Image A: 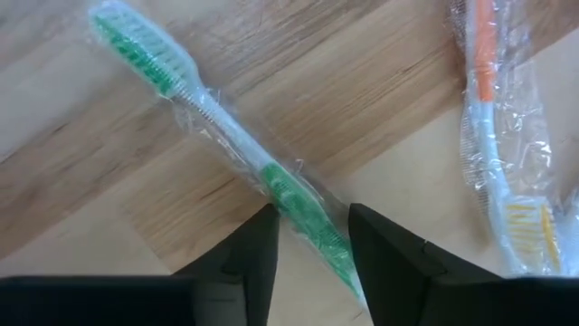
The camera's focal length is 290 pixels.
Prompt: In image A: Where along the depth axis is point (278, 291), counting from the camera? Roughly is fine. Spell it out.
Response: four inches

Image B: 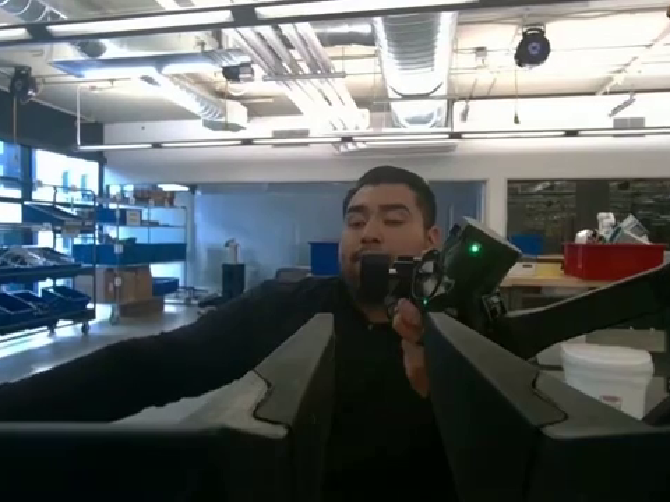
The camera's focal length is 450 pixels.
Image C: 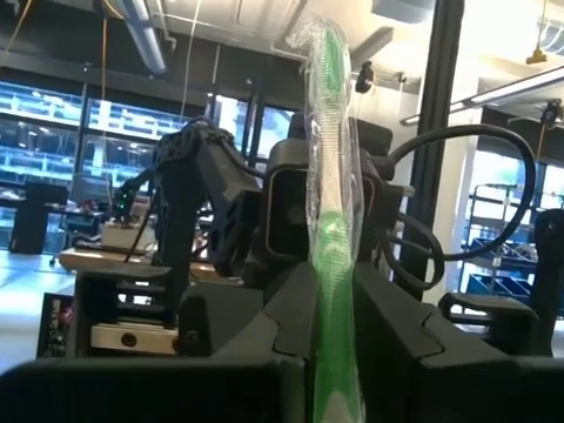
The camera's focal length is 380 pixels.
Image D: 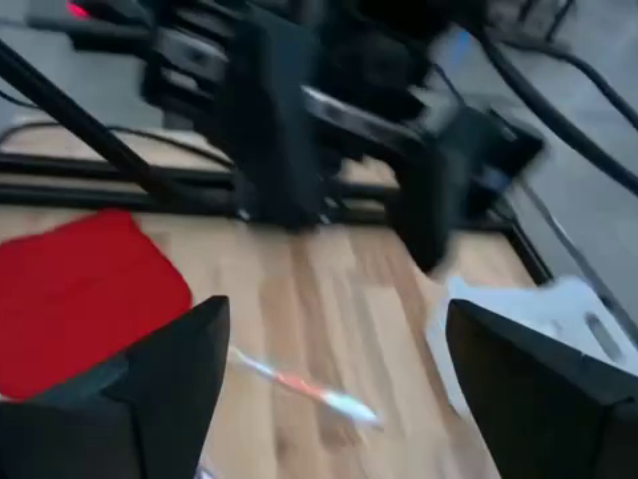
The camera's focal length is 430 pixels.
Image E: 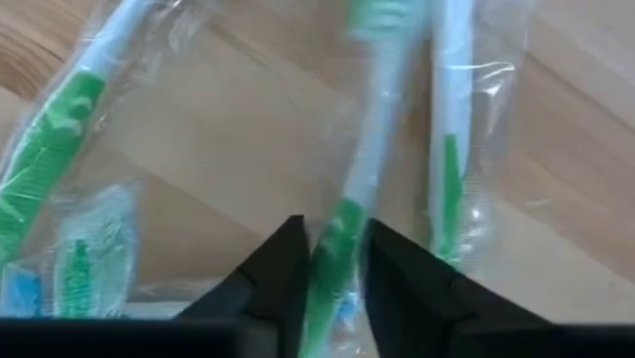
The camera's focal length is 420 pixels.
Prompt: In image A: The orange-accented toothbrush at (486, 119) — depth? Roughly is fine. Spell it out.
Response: four inches

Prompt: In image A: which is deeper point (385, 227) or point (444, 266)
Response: point (385, 227)

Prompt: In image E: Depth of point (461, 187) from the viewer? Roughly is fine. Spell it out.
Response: five inches

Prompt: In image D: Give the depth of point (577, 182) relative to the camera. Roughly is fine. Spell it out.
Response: one hundred three inches

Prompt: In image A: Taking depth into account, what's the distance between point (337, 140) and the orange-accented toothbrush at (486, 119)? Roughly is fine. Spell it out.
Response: two inches

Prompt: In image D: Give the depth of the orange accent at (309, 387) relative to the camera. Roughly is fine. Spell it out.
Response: seventeen inches

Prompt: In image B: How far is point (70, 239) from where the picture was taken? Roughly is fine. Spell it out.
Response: one hundred eighty-eight inches

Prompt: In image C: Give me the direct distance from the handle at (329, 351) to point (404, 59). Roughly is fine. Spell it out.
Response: one hundred eighty-two inches

